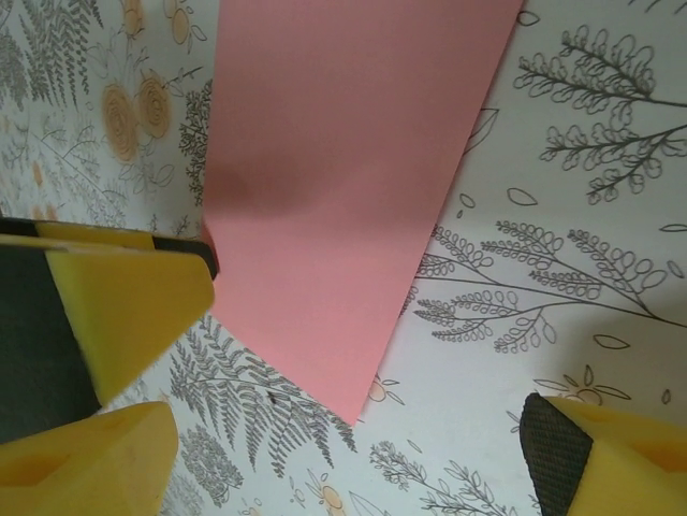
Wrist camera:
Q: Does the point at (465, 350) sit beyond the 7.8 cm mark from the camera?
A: Yep.
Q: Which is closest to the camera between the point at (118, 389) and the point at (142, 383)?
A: point at (118, 389)
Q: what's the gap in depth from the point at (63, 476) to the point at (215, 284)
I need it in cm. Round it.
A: 13
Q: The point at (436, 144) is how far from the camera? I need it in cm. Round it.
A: 11
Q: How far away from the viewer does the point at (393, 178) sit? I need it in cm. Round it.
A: 12
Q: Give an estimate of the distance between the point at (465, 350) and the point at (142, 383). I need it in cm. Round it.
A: 26
